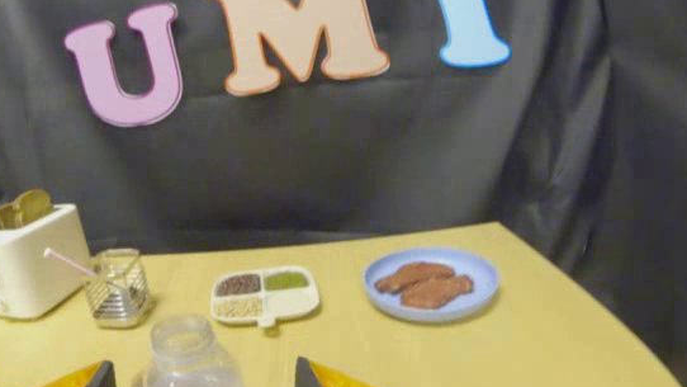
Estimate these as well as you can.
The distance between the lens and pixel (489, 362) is 0.41 m.
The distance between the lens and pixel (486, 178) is 0.87 m.
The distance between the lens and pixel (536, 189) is 0.88 m.
